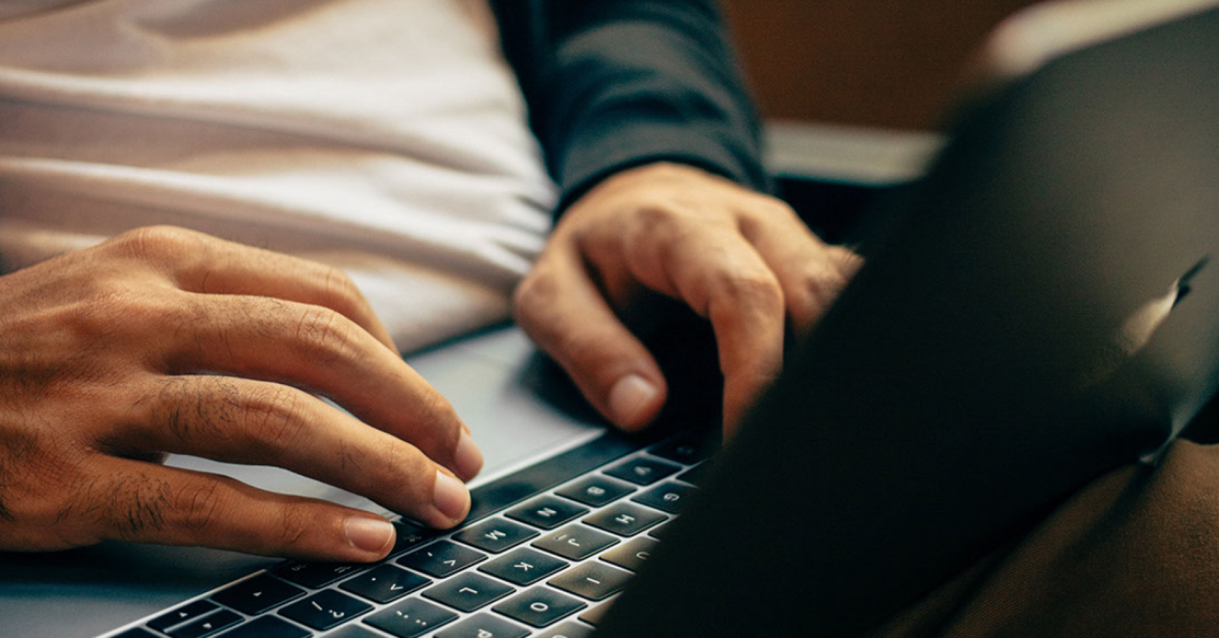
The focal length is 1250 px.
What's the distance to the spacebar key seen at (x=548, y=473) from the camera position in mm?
about 295 mm
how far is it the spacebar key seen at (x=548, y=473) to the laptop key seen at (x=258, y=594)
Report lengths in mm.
about 76 mm
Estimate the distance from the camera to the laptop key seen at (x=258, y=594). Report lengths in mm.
about 246 mm
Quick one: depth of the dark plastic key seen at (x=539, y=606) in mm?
about 242 mm
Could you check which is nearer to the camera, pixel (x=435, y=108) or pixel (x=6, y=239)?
pixel (x=6, y=239)
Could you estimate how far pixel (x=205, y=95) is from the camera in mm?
about 342 mm
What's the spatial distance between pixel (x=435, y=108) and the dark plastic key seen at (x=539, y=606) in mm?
about 195 mm
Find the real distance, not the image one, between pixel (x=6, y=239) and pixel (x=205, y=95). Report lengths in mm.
about 65 mm
